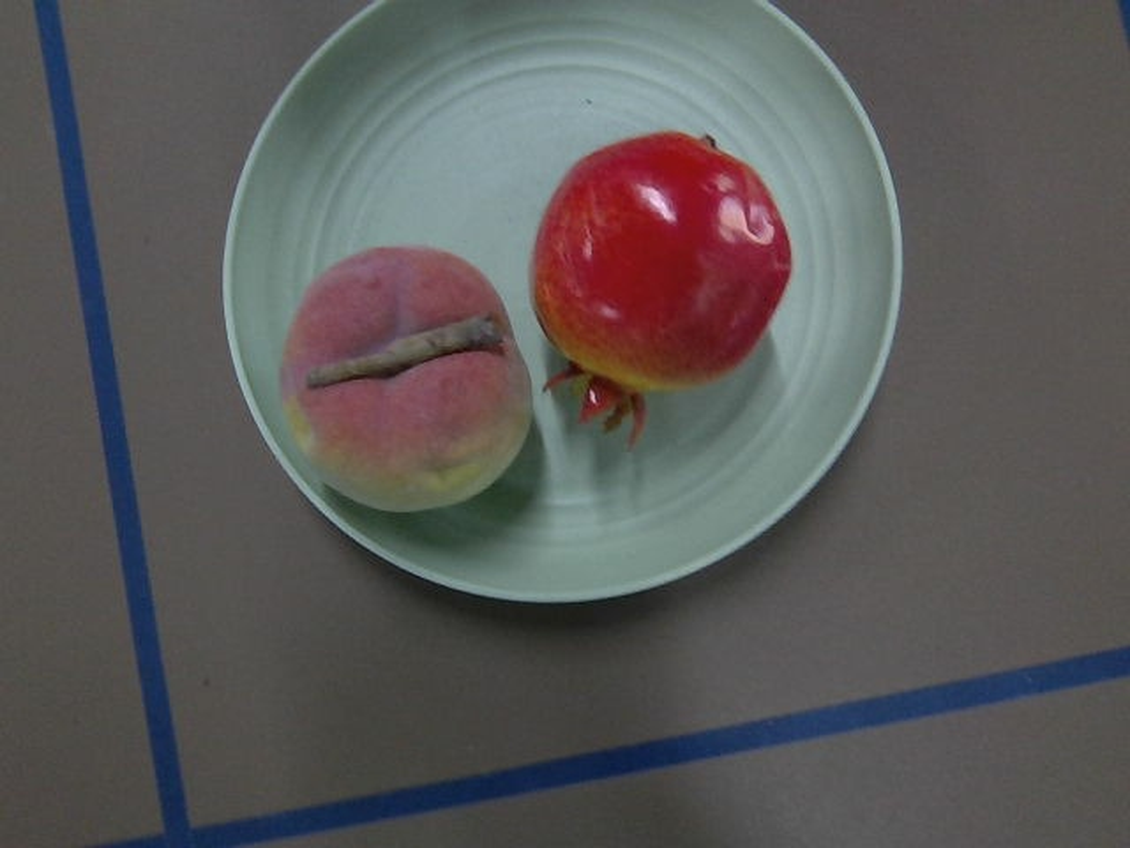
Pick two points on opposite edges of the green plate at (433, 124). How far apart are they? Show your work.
Actual span ≈ 22.3 cm
Opposite edges: (225, 301), (897, 301)
Span in the image = 897 - 225 = 672 px
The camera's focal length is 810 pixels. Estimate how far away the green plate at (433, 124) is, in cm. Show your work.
Distance = focal length · actual span / span in the image = 810 · 22.3 / 672 = 26.9 cm
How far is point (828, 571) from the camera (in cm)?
28.5
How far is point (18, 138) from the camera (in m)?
0.312
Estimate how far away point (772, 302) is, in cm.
23.0
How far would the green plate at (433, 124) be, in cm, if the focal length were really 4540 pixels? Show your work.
Distance = focal length · actual span / span in the image = 4540 · 22.3 / 672 = 150.7 cm
